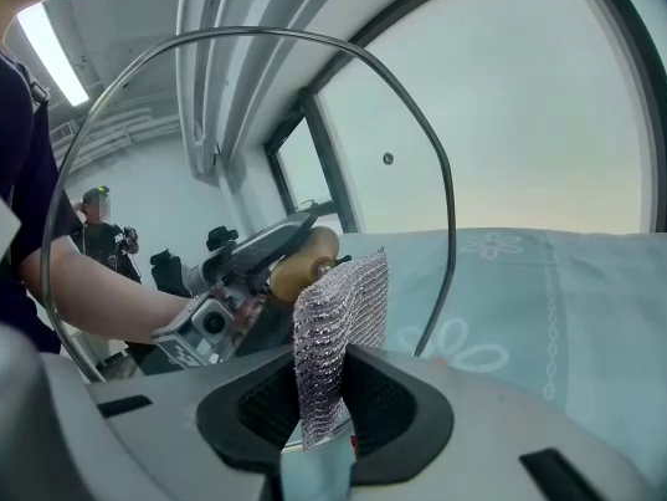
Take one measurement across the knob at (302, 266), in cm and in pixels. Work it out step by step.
Actual size ≈ 7.0 cm
Opposite edges: (273, 294), (336, 235)
Size in pixels = √((336 − 273)² + (294 − 235)²) = 86 px
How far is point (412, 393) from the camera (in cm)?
5.4
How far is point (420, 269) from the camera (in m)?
0.396
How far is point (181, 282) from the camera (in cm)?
219.3
